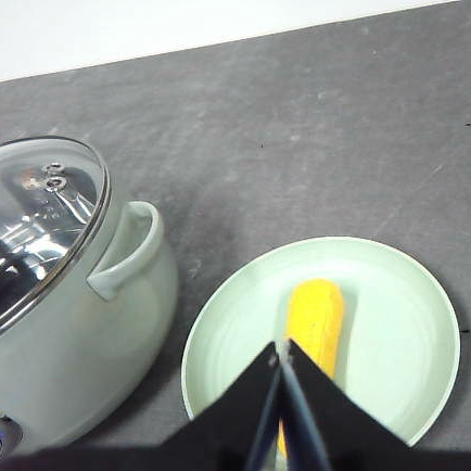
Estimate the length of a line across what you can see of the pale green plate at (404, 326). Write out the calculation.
Actual size: about 19.9 cm
Edges: (196, 319), (460, 350)
Apparent size = sqrt((460 - 196)^2 + (350 - 319)^2) = 266 px
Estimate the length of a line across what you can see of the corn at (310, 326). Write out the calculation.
Actual size: about 3.8 cm
Edges: (288, 323), (339, 330)
Apparent size = sqrt((339 - 288)^2 + (330 - 323)^2) = 51 px
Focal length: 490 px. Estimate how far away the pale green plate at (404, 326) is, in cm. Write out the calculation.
Depth = focal length * actual size / apparent size = 490 * 19.9 / 266 = 36.7 cm
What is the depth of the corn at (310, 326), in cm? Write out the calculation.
Depth = focal length * actual size / apparent size = 490 * 3.8 / 51 = 36.5 cm
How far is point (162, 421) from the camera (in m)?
0.37
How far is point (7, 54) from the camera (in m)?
0.92
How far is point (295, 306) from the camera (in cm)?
35.5
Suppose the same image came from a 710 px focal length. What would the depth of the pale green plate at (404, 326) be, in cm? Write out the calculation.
Depth = focal length * actual size / apparent size = 710 * 19.9 / 266 = 53.1 cm
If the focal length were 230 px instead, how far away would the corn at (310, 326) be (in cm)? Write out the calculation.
Depth = focal length * actual size / apparent size = 230 * 3.8 / 51 = 17.1 cm
